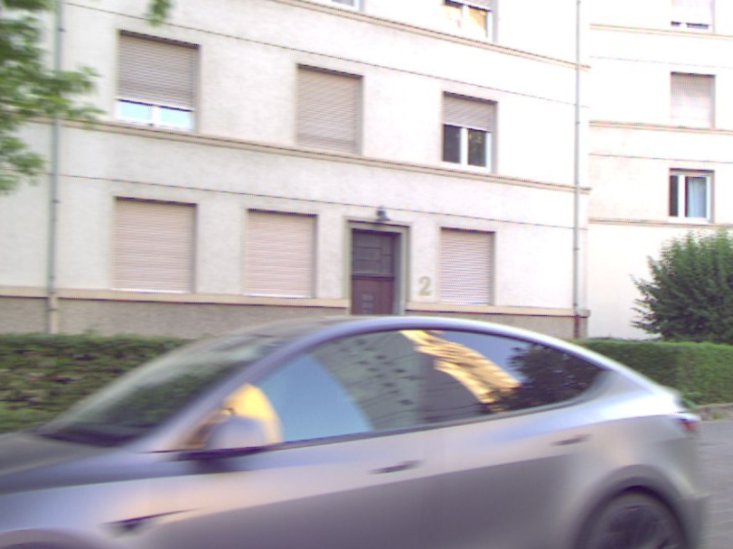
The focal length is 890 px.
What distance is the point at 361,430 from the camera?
12.4 feet

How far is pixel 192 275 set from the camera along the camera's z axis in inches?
682

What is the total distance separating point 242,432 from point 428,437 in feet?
3.03

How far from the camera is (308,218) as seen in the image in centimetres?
1884

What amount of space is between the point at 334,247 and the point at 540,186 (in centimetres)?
605

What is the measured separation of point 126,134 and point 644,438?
45.7 feet

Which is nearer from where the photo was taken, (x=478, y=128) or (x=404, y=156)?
(x=404, y=156)

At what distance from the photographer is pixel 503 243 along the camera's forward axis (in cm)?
2141

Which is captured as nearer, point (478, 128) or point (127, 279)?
point (127, 279)

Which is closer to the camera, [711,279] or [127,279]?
[127,279]

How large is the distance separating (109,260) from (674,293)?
12.3 m

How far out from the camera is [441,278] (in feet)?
67.6

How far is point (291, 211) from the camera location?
18677 millimetres

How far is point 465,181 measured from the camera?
68.3 feet

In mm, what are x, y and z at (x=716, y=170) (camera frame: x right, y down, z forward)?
(11458, -3253, 29357)

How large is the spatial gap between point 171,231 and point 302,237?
2869mm

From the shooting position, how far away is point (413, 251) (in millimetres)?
20038

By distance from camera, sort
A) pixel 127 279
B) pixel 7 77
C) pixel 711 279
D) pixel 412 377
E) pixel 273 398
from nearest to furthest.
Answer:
pixel 412 377 → pixel 273 398 → pixel 7 77 → pixel 127 279 → pixel 711 279

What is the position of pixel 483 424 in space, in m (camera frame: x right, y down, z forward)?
(0.54, 0.67, 4.07)

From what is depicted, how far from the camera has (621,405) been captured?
181 inches

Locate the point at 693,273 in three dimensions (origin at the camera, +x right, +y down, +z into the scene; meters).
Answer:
(7.26, -0.02, 19.78)

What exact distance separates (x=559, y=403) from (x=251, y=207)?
562 inches

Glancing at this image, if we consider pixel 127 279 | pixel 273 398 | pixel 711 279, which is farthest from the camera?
pixel 711 279
